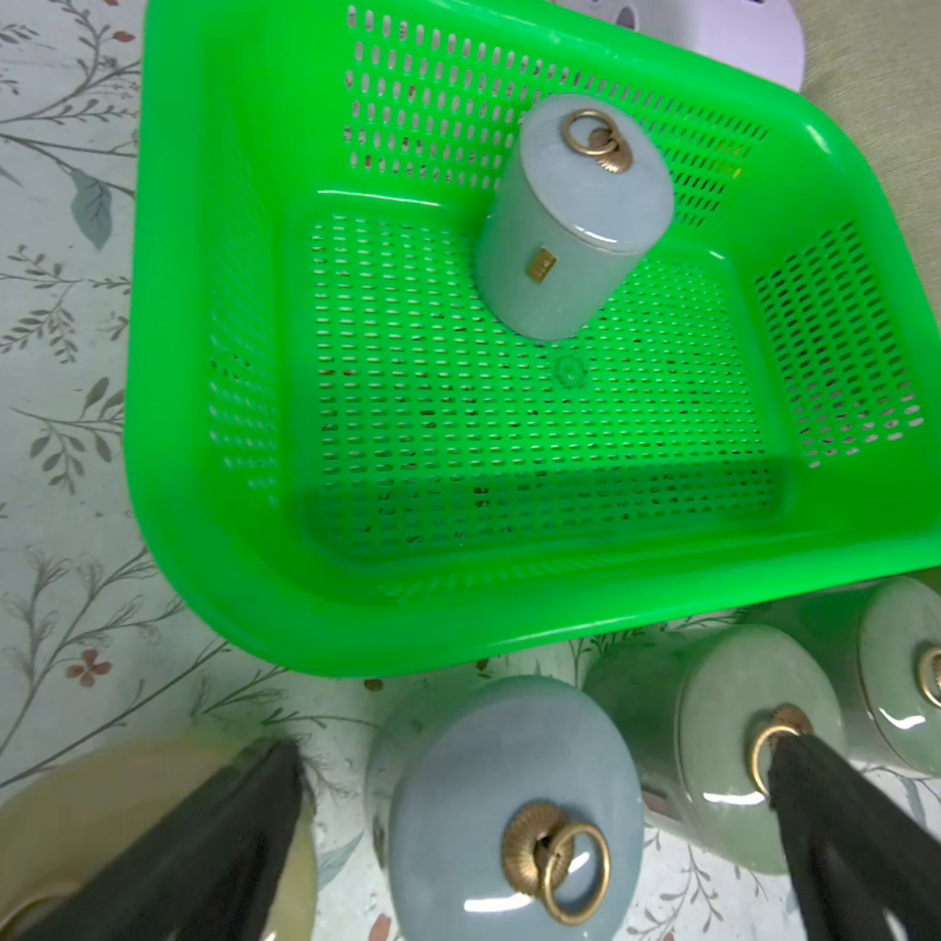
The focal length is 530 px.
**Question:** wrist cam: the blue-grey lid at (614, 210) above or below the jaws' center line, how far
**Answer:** 7.7 cm up.

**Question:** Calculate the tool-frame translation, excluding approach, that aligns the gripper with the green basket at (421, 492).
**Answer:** 6.1 cm to the left and 3.7 cm down.

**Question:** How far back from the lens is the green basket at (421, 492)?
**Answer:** 25.4 cm.

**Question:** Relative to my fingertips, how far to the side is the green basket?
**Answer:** 6.1 cm to the left.

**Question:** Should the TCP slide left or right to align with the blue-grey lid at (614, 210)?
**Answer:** Right.

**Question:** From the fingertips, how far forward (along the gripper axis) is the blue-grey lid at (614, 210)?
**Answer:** 19.3 cm.

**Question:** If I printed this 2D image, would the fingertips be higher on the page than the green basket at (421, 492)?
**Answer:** No.

